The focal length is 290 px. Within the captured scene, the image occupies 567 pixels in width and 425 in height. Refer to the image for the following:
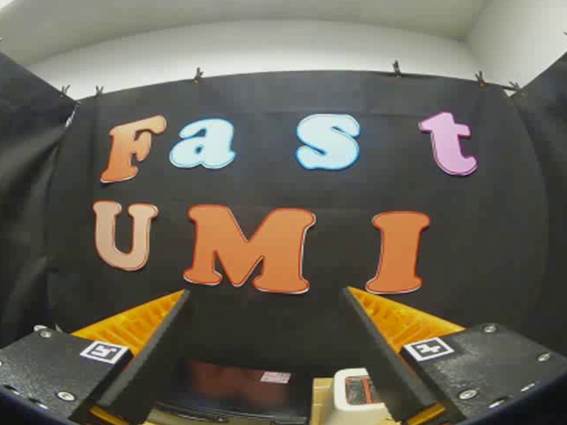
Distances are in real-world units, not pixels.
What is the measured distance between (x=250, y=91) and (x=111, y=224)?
2.415 feet

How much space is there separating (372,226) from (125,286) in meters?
0.82

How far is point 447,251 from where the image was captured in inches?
28.52

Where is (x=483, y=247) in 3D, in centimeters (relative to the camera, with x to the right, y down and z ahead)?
(60.7, 13.1, 71.1)

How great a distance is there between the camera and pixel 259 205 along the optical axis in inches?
32.27

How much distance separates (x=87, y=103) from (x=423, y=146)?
144.2 centimetres

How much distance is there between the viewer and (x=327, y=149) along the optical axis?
0.83 meters

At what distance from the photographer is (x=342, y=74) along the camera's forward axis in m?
0.89

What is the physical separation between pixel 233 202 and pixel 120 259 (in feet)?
1.53

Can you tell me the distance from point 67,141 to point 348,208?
124.5 cm

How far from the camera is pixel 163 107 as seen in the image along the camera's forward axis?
0.96 meters

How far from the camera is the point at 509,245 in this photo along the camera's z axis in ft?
2.31

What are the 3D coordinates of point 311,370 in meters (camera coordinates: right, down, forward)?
(0.087, 0.520, 0.702)

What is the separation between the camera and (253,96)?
91.0cm

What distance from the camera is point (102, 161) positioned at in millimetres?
946

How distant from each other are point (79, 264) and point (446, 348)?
117.5cm

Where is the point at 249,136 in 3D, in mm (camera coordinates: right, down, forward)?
(-106, -274, 874)

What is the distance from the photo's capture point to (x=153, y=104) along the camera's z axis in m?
0.97
